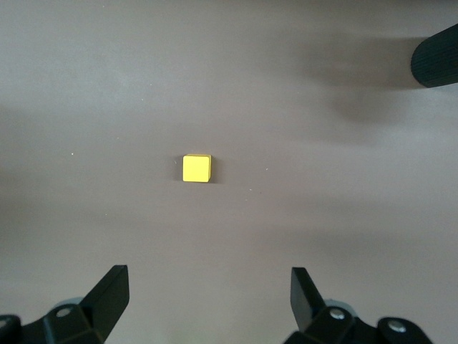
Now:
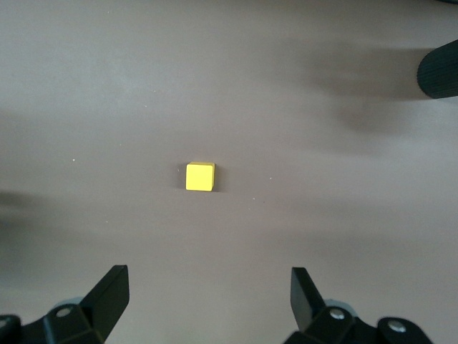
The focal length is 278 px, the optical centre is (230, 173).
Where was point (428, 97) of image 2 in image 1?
[422, 86]
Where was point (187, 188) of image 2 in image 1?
[184, 179]
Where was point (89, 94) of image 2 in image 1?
[86, 89]
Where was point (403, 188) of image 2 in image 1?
[399, 178]
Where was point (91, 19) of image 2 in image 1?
[87, 13]
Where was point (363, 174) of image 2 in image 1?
[358, 164]
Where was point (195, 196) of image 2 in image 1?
[191, 187]
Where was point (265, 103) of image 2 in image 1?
[260, 94]
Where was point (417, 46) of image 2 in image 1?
[411, 35]
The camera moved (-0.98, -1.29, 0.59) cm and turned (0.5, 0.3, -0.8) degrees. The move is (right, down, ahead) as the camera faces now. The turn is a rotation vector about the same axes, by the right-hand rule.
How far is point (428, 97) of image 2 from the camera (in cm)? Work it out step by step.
In image 1: (422, 86)
Lens distortion: small
Corrected for the turn = (422, 86) rotated by (-0.5, -0.3, 0.8) degrees = (421, 92)
Shift in x = 421 − 428 = -7 px, too small to triangulate
Estimated depth ≈ 54.2 cm
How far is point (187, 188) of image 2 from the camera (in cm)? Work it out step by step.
In image 1: (184, 179)
Lens distortion: small
Corrected for the turn = (184, 179) rotated by (-0.5, -0.3, 0.8) degrees = (182, 181)
Shift in y = 181 − 188 = -7 px, too small to triangulate
Estimated depth ≈ 52.9 cm
